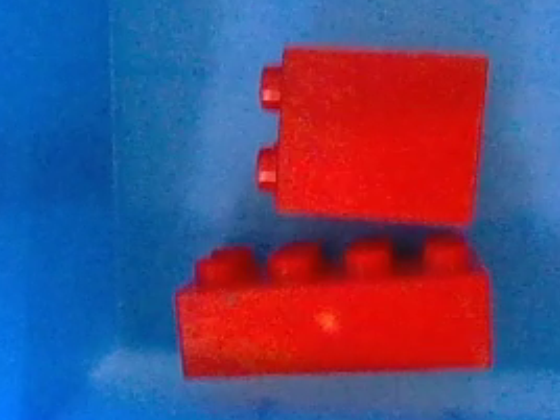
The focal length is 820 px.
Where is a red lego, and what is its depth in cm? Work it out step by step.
Position in the image: (379, 126)
Opposite edges: (281, 126), (479, 142)
Span in the image = sqrt((479 - 281)^2 + (142 - 126)^2) = 199 px
True span ≈ 3.8 cm
Depth = focal length * true span / span in the image = 820 * 3.8 / 199 = 15.7 cm
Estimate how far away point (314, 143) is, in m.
0.159
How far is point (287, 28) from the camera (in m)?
0.186
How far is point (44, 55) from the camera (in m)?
0.161
